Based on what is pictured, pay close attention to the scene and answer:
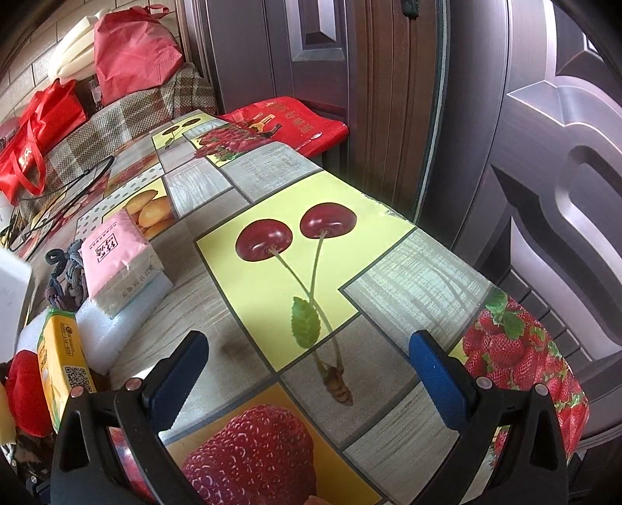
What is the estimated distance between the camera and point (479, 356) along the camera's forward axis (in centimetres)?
9.4

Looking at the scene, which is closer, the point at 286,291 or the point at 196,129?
the point at 286,291

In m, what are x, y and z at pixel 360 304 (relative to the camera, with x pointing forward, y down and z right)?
(0.122, 0.022, 0.027)

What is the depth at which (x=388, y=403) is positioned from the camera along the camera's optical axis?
0.296 ft

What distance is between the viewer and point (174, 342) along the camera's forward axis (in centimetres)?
11.7

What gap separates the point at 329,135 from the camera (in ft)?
1.525

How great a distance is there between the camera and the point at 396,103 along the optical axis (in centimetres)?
21.9

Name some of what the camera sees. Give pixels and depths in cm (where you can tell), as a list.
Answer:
- dark door (544,155)
- fruit-print tablecloth (272,272): 14.1 cm
- checked cushion (128,121): 41.1 cm

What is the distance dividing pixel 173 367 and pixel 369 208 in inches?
6.03

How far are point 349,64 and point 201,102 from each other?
1.346ft

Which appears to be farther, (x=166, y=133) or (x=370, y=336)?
(x=166, y=133)

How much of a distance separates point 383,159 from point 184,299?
29.0 centimetres

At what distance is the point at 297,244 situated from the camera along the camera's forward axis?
0.497 ft

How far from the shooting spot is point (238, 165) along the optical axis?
219 mm

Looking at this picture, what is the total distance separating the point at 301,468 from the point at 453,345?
9.3 centimetres

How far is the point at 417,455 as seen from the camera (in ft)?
0.236

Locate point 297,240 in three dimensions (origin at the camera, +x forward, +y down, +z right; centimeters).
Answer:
(15.4, -1.5, -0.7)
